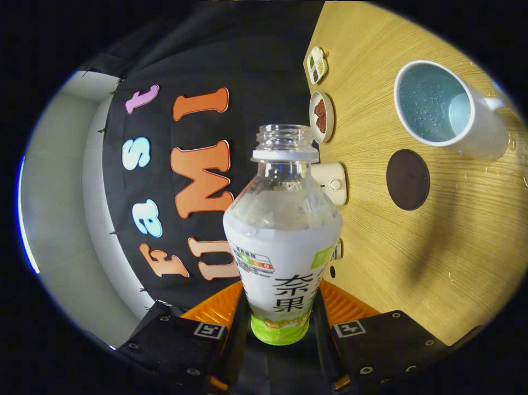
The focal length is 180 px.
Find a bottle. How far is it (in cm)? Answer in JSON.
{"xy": [282, 231], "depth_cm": 7.2}
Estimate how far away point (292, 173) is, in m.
0.081
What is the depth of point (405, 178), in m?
0.209
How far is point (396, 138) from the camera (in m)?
0.208
